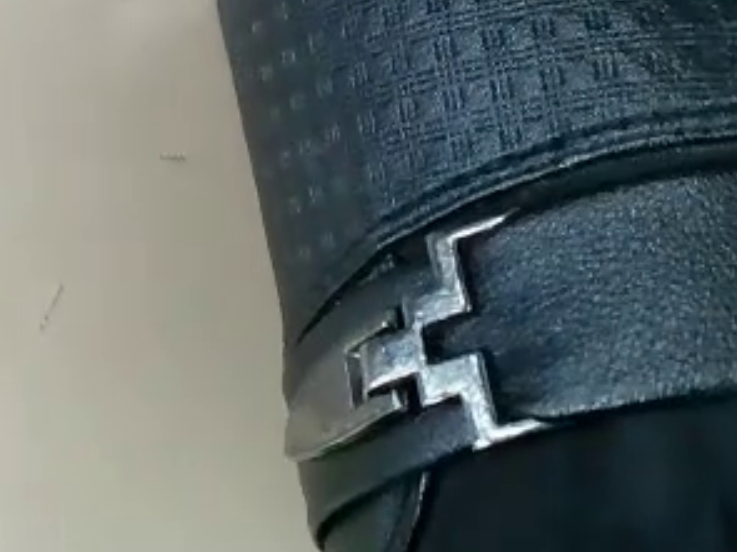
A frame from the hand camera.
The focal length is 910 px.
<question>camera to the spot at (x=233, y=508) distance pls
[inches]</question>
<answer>6.9 inches</answer>
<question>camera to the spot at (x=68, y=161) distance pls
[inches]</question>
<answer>5.8 inches</answer>
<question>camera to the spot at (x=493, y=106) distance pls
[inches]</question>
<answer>3.6 inches</answer>
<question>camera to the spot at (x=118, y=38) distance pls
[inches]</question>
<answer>5.6 inches</answer>
